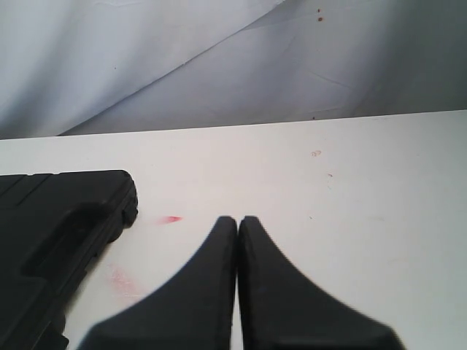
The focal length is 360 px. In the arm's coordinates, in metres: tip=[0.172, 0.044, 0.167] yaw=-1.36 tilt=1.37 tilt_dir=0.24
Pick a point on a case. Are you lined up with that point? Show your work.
Case: pixel (50, 232)
Spot straight below the gripper: below the picture
Gap right in the picture ≈ -0.209 m
Gap up in the picture ≈ 0.201 m
Picture right, in the arm's axes = (cos(yaw), sin(yaw)) = (cos(-1.36), sin(-1.36)) = (0.209, -0.978)
Picture up, in the arm's axes = (-sin(yaw), cos(yaw)) = (0.978, 0.209)
Move = gap right * picture right + gap up * picture up = -0.209 * (0.209, -0.978) + 0.201 * (0.978, 0.209) = (0.153, 0.246) m
Target = tip + move = (0.172, 0.044) + (0.153, 0.246) = (0.325, 0.290) m
Distance to move = sqrt(0.153^2 + 0.246^2) = 0.290 m
Lined up (within 0.02 m)? 0.290 >= 0.02, so no
